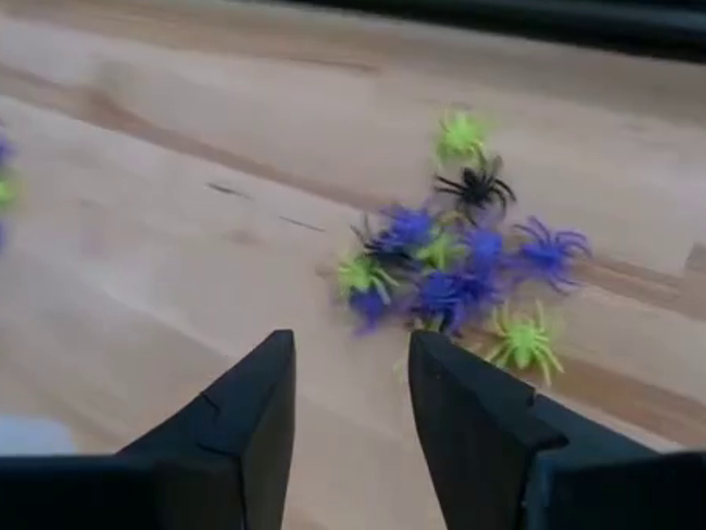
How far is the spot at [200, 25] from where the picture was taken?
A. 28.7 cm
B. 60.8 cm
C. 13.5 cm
A. 28.7 cm
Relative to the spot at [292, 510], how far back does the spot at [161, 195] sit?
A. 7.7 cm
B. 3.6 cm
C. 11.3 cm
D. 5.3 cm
D. 5.3 cm
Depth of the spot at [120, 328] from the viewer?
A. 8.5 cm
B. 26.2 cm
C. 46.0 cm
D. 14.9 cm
B. 26.2 cm
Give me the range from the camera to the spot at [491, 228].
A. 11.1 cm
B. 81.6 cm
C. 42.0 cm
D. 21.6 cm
D. 21.6 cm
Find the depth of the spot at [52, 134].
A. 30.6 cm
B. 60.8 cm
A. 30.6 cm
